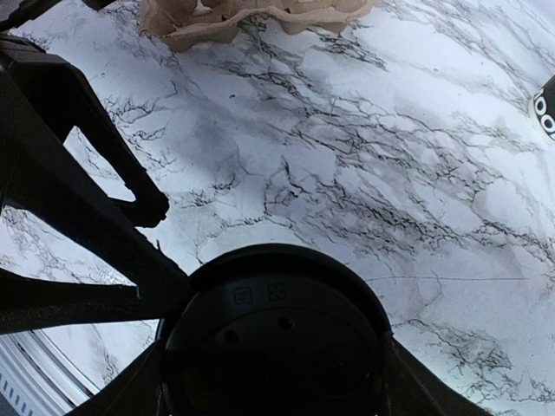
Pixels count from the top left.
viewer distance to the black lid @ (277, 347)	8.4 centimetres
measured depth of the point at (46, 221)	4.9 centimetres
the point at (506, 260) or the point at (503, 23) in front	The point at (506, 260)
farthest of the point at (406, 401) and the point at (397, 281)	The point at (397, 281)
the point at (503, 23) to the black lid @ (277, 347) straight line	45.5 centimetres
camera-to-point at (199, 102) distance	24.2 centimetres
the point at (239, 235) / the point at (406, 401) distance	16.6 centimetres
